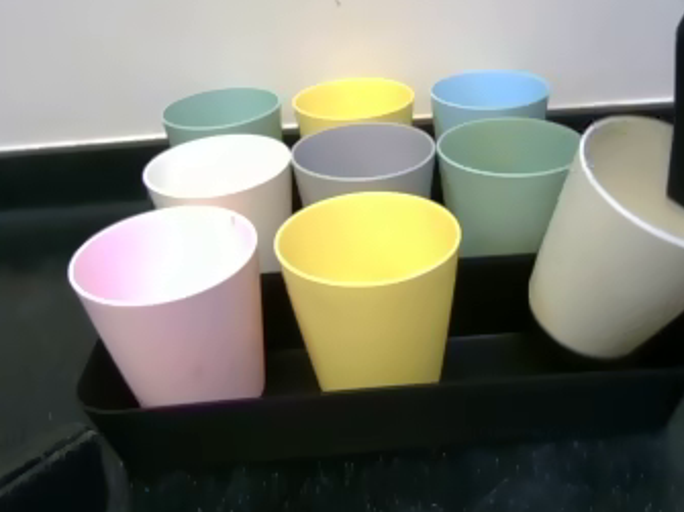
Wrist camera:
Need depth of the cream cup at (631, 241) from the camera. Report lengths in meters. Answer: 0.222
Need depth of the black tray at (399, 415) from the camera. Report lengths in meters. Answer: 0.263
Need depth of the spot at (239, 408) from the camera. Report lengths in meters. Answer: 0.258
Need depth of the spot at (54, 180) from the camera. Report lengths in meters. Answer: 0.498
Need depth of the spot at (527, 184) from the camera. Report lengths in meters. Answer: 0.306
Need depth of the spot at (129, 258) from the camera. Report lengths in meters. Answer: 0.280
